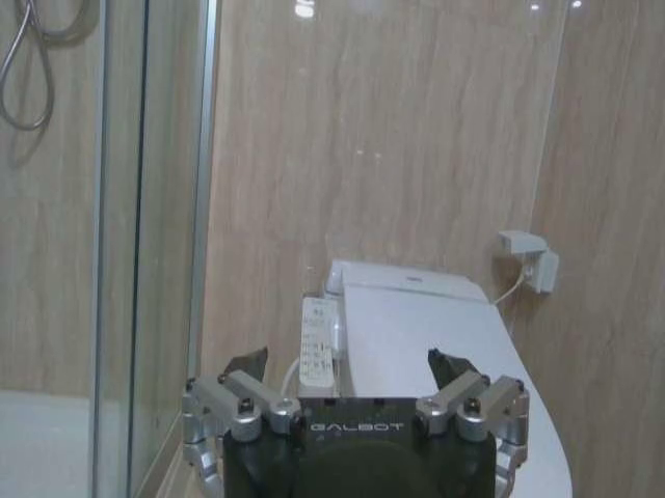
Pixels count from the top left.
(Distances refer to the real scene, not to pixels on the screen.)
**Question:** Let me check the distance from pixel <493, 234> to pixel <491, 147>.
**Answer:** 21.1 centimetres

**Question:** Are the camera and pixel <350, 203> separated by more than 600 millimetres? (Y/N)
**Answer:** Y.

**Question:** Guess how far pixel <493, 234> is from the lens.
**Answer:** Looks like 110.2 centimetres.

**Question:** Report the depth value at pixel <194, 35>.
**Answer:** It's roughly 88.2 centimetres from the lens.

